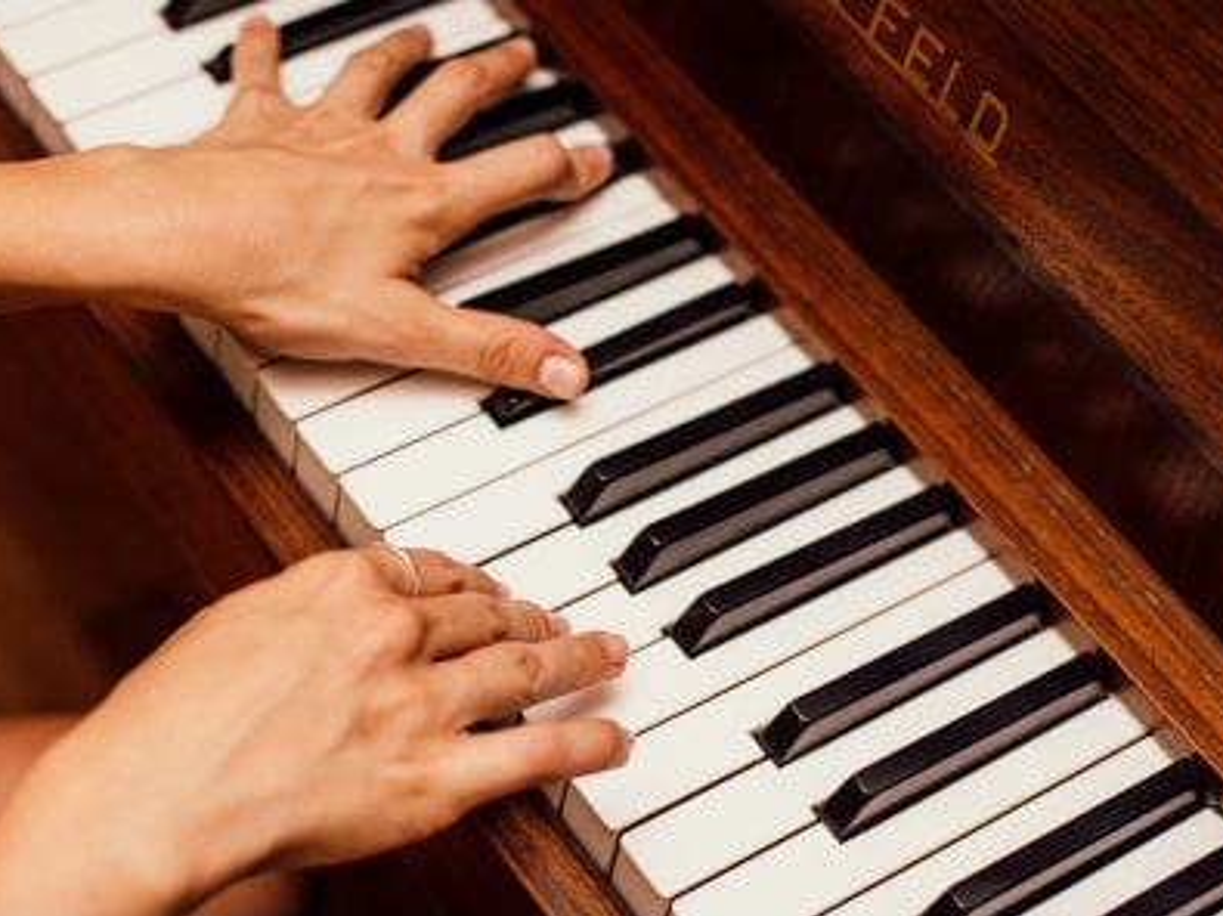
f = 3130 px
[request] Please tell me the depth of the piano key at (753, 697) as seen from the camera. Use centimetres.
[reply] about 89.0 centimetres
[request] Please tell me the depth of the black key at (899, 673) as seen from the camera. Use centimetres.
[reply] about 89.2 centimetres
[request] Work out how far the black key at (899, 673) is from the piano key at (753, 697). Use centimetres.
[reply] about 4.2 centimetres
